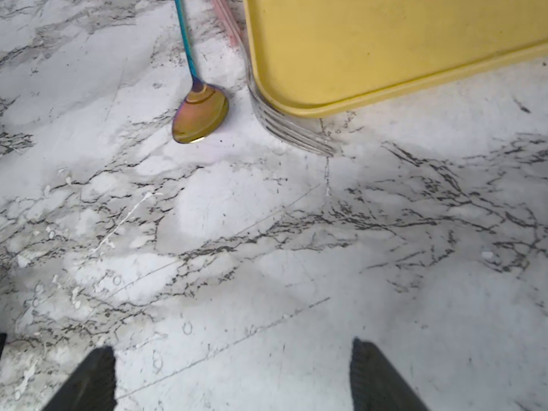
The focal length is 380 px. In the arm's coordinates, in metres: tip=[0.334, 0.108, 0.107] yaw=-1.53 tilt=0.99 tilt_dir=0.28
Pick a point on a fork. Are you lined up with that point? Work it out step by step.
Fork: at (293, 133)
Spot straight below the gripper: (304, 372)
Offset right in the picture ≈ 0.007 m (measured in the arm's xy plane; from this camera angle, the point appears left of the landing spot)
Offset up in the picture ≈ 0.111 m
Picture right, in the arm's axes = (cos(yaw), sin(yaw)) = (cos(-1.53), sin(-1.53)) = (0.041, -0.999)
Picture up, in the arm's axes = (-sin(yaw), cos(yaw)) = (0.999, 0.041)
Move = offset right · picture right + offset up · picture up = 0.007 · (0.041, -0.999) + 0.111 · (0.999, 0.041) = (0.111, -0.002) m
New position = tip + move = (0.334, 0.108) + (0.111, -0.002) = (0.445, 0.106) m
Distance to move = √(0.111² + (-0.002)²) = 0.111 m
Lined up (within 0.02 m)? 0.111 ≥ 0.02, so no
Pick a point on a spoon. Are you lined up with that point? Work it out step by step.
Spoon: at (203, 112)
Spot straight below the gripper: (304, 372)
Offset right in the picture ≈ -0.049 m
Offset up in the picture ≈ 0.134 m
Picture right, in the arm's axes = (cos(yaw), sin(yaw)) = (cos(-1.53), sin(-1.53)) = (0.041, -0.999)
Picture up, in the arm's axes = (-sin(yaw), cos(yaw)) = (0.999, 0.041)
Move = offset right · picture right + offset up · picture up = -0.049 · (0.041, -0.999) + 0.134 · (0.999, 0.041) = (0.132, 0.054) m
New position = tip + move = (0.334, 0.108) + (0.132, 0.054) = (0.466, 0.162) m
Distance to move = √(0.132² + 0.054²) = 0.143 m
Lined up (within 0.02 m)? 0.143 ≥ 0.02, so no
